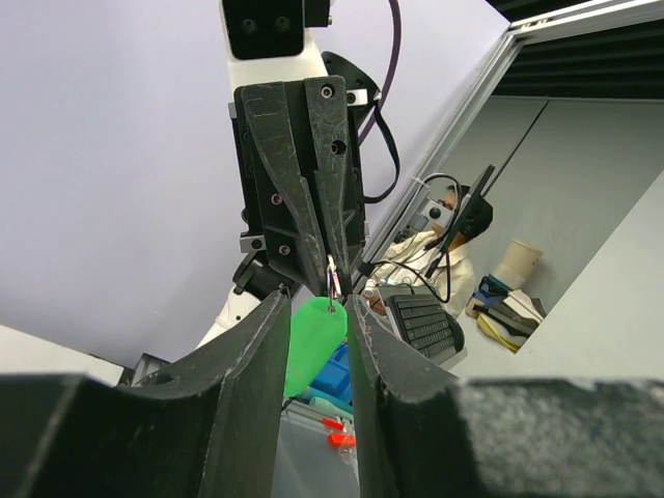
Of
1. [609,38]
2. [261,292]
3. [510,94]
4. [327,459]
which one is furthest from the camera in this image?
[510,94]

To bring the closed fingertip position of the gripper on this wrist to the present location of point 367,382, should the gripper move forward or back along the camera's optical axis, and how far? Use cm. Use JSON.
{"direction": "back", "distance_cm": 7.6}

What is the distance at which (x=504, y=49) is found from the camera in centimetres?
72.5

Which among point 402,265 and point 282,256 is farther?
point 402,265

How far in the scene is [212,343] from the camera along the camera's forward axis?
96 mm

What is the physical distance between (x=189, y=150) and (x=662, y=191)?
249.6cm

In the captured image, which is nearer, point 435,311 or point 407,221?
point 407,221

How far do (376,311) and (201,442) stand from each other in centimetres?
84.6

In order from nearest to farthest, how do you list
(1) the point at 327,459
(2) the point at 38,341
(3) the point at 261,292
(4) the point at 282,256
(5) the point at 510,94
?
1. (4) the point at 282,256
2. (3) the point at 261,292
3. (2) the point at 38,341
4. (1) the point at 327,459
5. (5) the point at 510,94

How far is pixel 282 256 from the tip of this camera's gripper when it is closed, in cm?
8.7

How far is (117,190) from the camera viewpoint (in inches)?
27.90

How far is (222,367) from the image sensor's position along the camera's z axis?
81 mm

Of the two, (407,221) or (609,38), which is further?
(609,38)

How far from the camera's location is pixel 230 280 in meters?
0.808

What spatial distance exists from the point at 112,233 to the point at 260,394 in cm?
74.4

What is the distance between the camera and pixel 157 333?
816 millimetres

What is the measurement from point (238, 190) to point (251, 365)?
69.4cm

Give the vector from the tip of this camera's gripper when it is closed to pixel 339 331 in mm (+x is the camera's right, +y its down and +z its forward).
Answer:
(9, 14, 15)

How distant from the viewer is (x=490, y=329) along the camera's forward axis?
265.9 cm

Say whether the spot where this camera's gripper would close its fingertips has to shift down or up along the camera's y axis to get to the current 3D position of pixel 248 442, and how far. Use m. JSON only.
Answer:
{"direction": "down", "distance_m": 0.021}

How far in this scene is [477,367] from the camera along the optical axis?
2596 millimetres

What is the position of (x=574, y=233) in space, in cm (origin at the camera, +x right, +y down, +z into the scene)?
(158.7, -12.8, 262.7)

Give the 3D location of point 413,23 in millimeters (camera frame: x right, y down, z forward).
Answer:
(144, -398, 699)

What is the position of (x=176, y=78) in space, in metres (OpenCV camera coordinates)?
(-0.251, -0.287, 0.664)

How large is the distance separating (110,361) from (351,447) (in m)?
0.562

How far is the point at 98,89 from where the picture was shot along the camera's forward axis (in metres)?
0.648

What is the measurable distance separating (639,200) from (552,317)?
809mm
